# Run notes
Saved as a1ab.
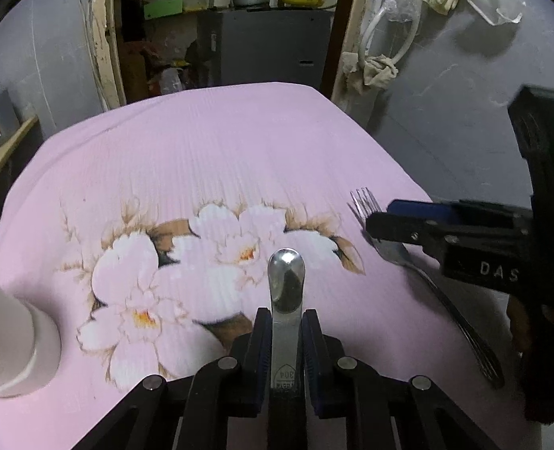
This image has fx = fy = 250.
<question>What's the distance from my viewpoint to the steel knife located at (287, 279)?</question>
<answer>roughly 13.4 cm</answer>
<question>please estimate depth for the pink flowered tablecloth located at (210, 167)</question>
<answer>roughly 20.0 cm</answer>
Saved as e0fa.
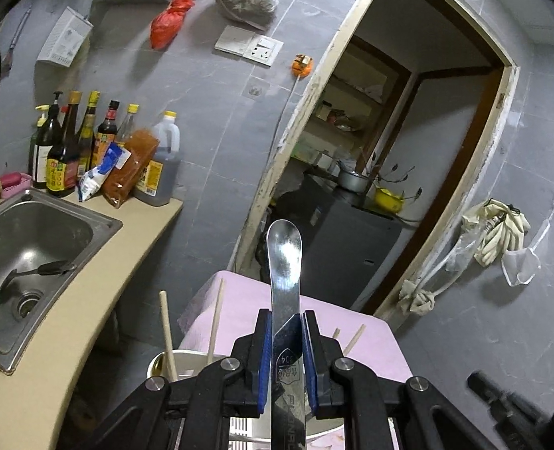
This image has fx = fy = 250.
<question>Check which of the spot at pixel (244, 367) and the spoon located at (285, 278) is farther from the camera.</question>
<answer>the spoon located at (285, 278)</answer>
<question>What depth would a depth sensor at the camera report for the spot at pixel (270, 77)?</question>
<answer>roughly 59.8 cm</answer>
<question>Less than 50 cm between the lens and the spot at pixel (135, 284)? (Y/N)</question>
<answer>N</answer>
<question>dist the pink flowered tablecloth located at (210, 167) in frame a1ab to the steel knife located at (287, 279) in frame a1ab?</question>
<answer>roughly 12.1 cm</answer>
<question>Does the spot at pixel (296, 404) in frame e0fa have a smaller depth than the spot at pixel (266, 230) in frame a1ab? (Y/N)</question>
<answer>Y</answer>
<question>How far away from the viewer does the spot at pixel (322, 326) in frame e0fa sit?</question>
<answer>roughly 47.0 cm</answer>
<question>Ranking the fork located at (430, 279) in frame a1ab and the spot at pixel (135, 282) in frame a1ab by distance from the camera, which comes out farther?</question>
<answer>the fork located at (430, 279) in frame a1ab</answer>
